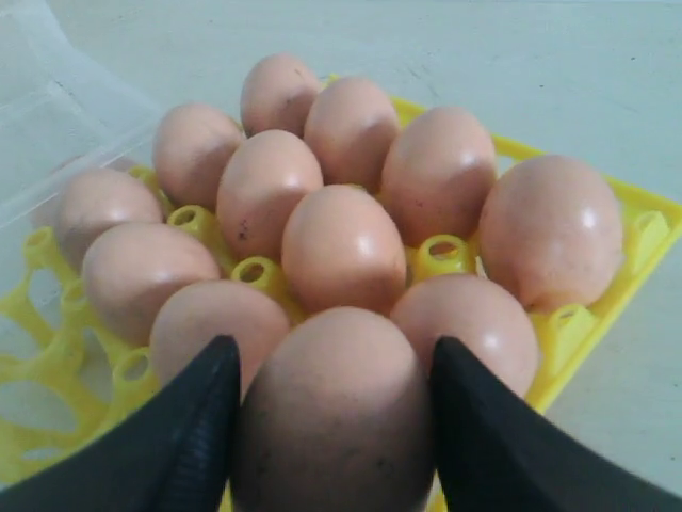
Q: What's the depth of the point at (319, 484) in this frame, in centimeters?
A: 8.9 cm
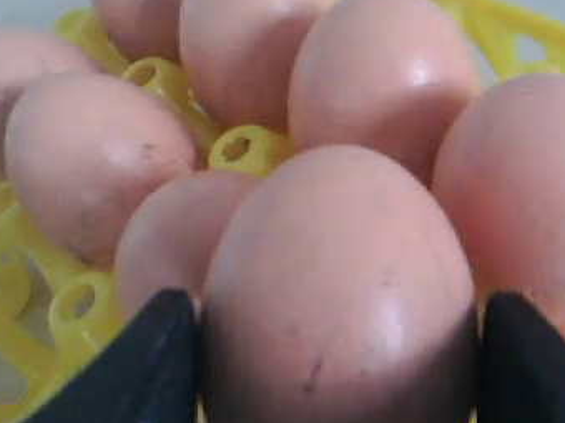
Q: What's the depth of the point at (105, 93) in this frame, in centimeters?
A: 18.4 cm
